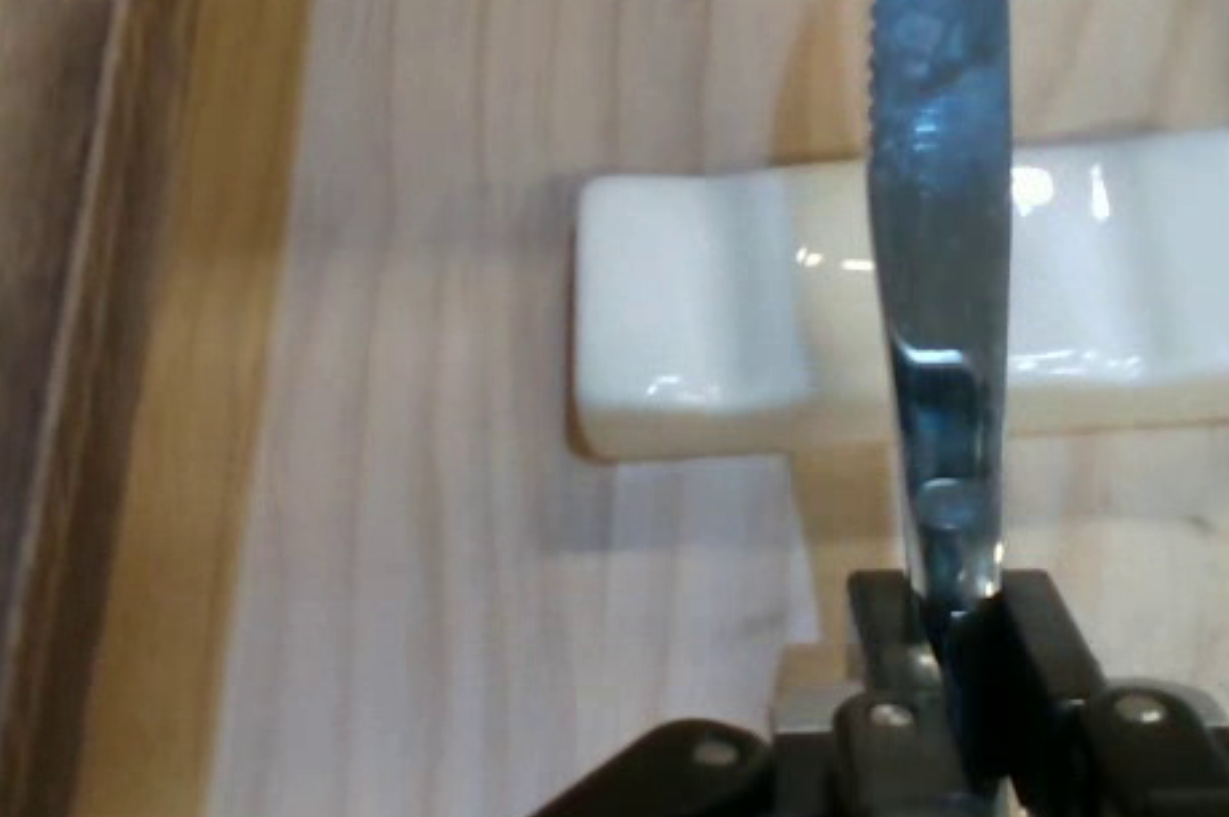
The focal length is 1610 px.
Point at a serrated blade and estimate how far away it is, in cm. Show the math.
Location: (936, 148)
Endpoints: (869, 198), (1011, 198)
Size in pixels = 1011 − 869 = 142 px
Physical size ≈ 1.4 cm
Distance = focal length × physical size / size in pixels = 1610 × 1.4 / 142 = 15.9 cm
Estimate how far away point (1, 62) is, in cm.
16.2
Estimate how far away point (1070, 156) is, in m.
0.25
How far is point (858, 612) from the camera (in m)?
0.17
